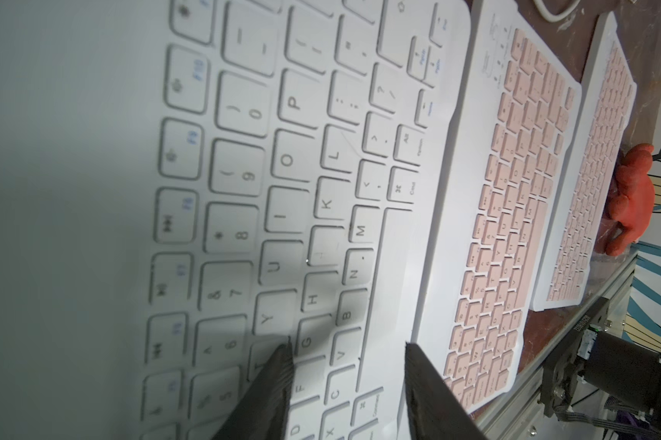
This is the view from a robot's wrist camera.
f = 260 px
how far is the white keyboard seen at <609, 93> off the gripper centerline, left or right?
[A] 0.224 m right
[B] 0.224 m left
A
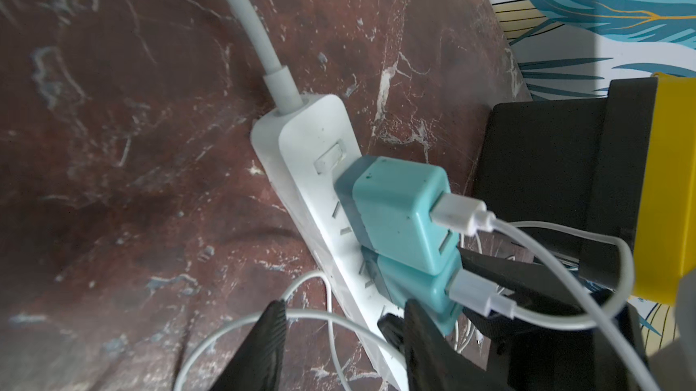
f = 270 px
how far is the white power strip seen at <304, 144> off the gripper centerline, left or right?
0.016 m left.
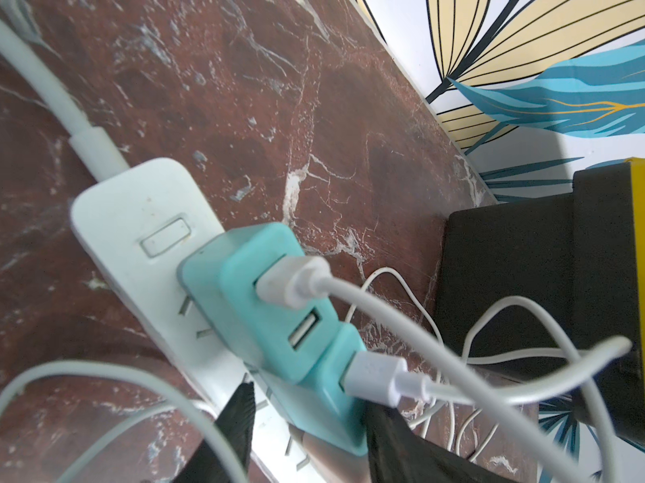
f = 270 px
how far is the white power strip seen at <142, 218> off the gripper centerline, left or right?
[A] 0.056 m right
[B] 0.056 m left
B
